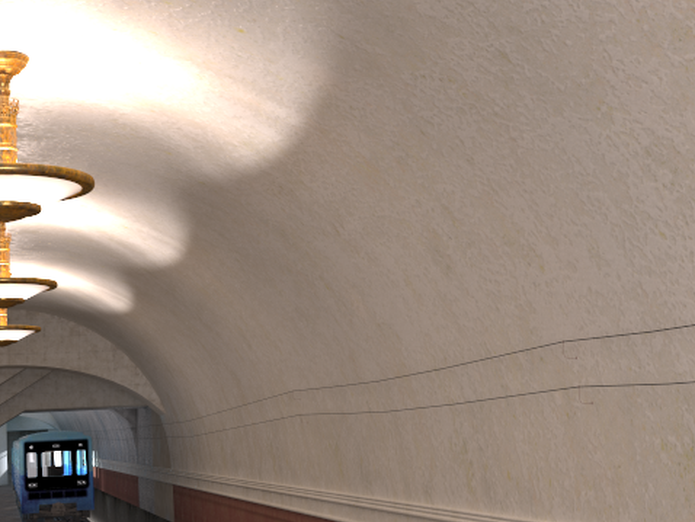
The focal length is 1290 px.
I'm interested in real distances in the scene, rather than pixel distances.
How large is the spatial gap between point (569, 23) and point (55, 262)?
1153 centimetres

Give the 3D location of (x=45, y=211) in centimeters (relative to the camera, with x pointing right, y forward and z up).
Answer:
(-288, 1223, 47)

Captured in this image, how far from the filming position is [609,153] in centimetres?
522

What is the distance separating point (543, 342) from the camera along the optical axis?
6712 mm

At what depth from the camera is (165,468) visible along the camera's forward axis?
23107mm

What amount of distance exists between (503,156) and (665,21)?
5.45 feet

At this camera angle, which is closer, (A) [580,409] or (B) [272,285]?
(A) [580,409]

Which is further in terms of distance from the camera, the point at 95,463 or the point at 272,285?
the point at 95,463

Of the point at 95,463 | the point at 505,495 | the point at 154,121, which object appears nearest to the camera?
the point at 505,495

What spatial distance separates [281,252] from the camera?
9.89 metres

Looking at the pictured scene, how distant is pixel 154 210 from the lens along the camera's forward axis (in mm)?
11040

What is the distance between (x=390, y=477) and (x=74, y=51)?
4283mm

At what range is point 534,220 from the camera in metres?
6.14

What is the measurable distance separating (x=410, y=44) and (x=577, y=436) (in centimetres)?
225

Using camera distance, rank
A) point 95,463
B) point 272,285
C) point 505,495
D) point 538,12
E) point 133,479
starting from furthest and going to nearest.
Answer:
point 95,463, point 133,479, point 272,285, point 505,495, point 538,12

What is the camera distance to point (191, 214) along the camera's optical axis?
34.8ft

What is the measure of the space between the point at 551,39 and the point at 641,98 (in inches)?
16.6

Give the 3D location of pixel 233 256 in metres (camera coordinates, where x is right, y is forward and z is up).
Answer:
(-0.98, 11.03, 0.04)

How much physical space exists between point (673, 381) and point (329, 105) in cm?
238

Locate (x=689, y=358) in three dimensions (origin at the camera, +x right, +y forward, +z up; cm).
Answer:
(142, 542, -41)

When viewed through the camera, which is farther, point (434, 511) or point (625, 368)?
point (434, 511)

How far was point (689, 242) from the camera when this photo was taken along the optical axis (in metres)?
5.09

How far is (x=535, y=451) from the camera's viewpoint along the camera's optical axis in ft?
23.5
